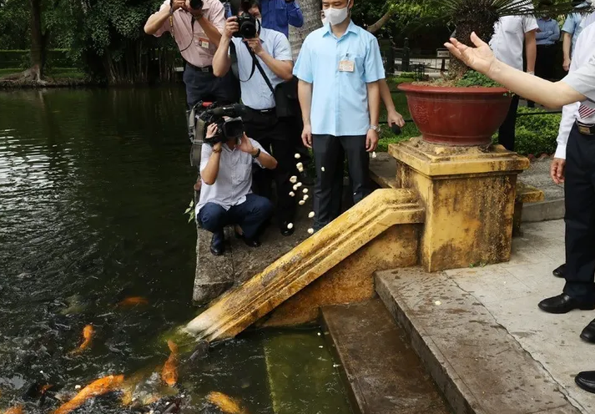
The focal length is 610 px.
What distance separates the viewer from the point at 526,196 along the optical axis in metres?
4.33

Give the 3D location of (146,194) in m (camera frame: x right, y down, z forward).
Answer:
(-1.98, -0.17, 8.20)

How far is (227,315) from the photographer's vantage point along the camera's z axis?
4142 mm

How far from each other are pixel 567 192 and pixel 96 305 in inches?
139

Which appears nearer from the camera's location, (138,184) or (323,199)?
(323,199)

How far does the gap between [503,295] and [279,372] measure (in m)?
1.39

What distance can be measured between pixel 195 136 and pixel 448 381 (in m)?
3.17

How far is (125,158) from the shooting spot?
10.7m

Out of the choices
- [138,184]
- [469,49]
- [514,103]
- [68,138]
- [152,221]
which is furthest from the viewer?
[68,138]

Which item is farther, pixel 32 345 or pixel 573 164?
pixel 32 345

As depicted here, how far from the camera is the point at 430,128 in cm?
385

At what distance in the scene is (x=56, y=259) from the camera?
234 inches

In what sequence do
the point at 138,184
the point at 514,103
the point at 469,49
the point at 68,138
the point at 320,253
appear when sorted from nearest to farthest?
the point at 469,49 < the point at 320,253 < the point at 514,103 < the point at 138,184 < the point at 68,138

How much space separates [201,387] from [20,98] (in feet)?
69.3

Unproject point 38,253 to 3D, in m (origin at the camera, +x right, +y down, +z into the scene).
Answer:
(-2.49, 0.44, 6.12)

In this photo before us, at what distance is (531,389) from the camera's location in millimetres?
2690

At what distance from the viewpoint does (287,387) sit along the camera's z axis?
3.48m

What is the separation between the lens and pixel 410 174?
409cm

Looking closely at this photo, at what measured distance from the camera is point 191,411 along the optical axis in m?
3.36

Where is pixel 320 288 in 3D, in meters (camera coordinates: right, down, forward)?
(0.15, 0.54, 4.10)

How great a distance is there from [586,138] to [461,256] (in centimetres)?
114

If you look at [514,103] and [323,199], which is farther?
[514,103]

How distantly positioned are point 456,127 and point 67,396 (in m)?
2.80
